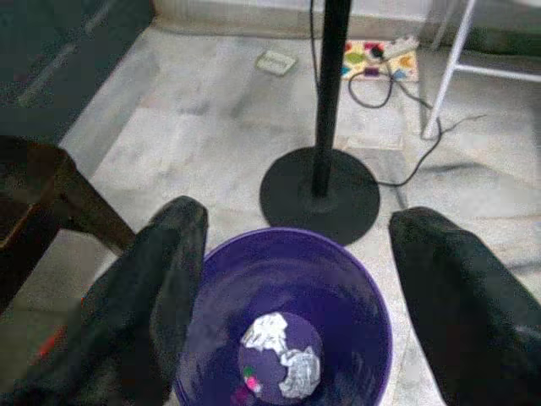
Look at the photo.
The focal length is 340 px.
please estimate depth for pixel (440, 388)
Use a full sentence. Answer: The camera is separated from pixel (440, 388) by 7.5 centimetres.
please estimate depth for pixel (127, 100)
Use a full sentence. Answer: The camera is separated from pixel (127, 100) by 103.2 centimetres.
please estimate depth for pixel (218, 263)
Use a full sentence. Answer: The camera is separated from pixel (218, 263) by 46.4 centimetres.
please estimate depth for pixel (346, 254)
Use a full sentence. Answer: The camera is separated from pixel (346, 254) by 43.6 centimetres.
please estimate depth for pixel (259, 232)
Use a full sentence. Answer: The camera is separated from pixel (259, 232) by 45.4 centimetres.
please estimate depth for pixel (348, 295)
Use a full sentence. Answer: The camera is separated from pixel (348, 295) by 48.8 centimetres.
